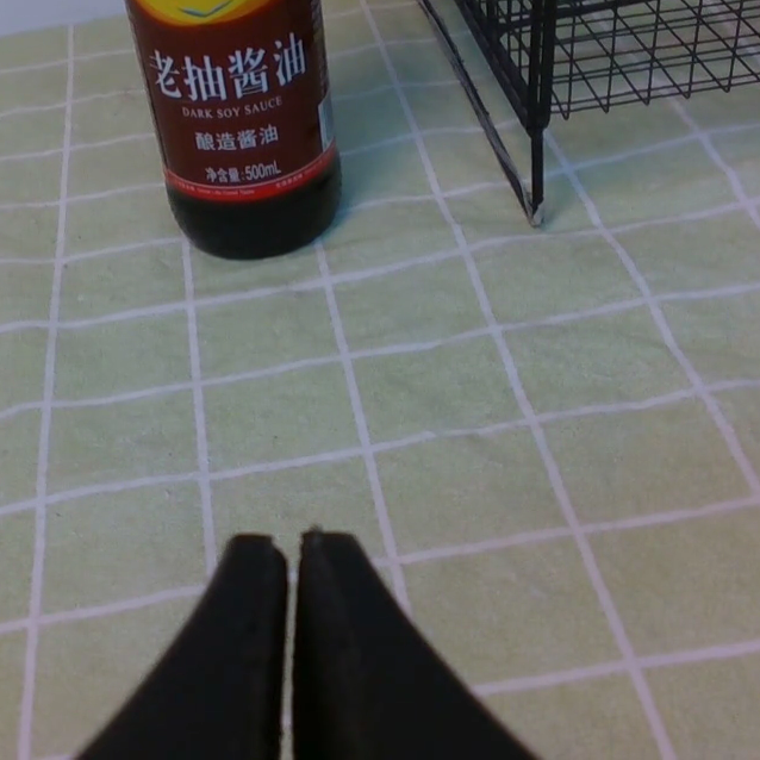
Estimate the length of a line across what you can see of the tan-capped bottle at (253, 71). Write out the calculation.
Real span ~ 5.6 cm
Opposite edges: (147, 84), (325, 63)
Span in the image = sqrt((325 - 147)**2 + (84 - 63)**2) = 179 px
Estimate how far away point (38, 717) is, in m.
0.255
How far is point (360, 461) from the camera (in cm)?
30.2
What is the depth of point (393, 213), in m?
0.386
